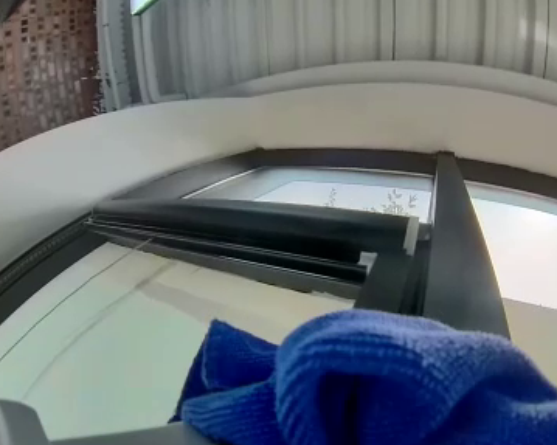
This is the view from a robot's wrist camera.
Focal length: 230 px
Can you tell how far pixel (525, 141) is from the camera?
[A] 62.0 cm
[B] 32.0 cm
A
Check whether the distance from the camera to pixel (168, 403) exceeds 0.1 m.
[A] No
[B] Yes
B
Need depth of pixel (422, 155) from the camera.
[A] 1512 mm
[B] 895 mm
B
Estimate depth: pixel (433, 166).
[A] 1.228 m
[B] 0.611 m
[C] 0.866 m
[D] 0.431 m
C
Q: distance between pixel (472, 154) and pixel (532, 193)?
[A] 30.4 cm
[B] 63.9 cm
A
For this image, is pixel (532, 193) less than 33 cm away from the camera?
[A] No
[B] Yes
A
